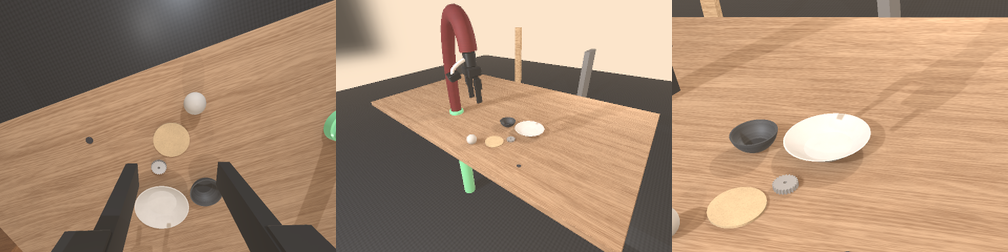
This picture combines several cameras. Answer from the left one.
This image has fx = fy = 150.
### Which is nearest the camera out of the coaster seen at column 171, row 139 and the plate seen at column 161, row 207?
coaster

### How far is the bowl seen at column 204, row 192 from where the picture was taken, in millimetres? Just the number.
437

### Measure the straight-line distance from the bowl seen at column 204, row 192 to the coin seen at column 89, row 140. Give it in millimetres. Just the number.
358

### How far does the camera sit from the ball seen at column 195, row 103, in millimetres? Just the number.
309

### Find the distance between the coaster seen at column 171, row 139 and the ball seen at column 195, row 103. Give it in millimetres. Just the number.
121

